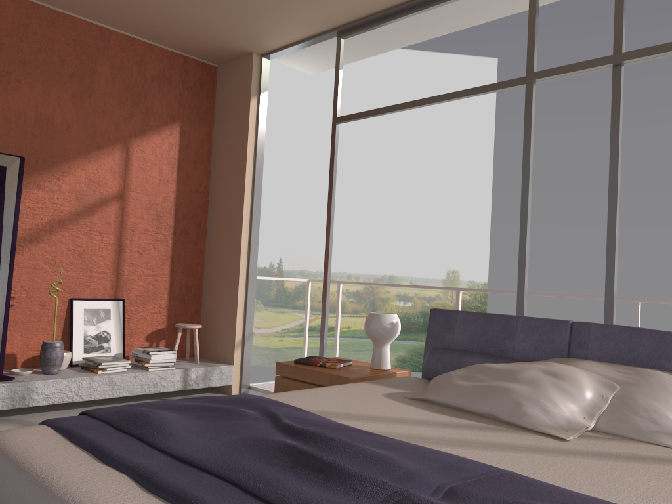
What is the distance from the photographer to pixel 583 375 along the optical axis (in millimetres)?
2399

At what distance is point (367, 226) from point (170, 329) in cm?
1749

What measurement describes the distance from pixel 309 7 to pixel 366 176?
1834 centimetres

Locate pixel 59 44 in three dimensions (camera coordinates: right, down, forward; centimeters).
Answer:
(-224, -168, 472)

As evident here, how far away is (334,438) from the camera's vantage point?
5.62ft

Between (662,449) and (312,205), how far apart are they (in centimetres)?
2065

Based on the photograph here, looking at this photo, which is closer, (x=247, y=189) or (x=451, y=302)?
(x=247, y=189)

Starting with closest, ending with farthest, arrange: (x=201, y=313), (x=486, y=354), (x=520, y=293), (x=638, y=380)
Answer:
(x=638, y=380), (x=486, y=354), (x=520, y=293), (x=201, y=313)

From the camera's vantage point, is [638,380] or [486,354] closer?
[638,380]

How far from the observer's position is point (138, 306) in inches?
206

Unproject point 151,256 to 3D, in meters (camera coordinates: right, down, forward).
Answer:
(-1.69, 0.04, 5.31)

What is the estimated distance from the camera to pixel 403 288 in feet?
74.5

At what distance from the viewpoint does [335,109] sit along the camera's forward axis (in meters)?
4.79

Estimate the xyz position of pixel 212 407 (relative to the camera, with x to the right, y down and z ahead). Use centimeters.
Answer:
(-45, 57, 213)

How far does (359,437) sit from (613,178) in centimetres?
222

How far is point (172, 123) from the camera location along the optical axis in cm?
545

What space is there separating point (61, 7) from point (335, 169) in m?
2.56

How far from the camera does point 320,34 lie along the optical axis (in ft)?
16.1

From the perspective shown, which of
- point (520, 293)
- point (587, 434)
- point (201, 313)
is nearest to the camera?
point (587, 434)

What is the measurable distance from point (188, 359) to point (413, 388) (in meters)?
3.05

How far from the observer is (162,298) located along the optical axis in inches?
212

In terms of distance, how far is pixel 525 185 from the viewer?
353cm

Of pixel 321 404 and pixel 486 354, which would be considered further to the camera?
pixel 486 354
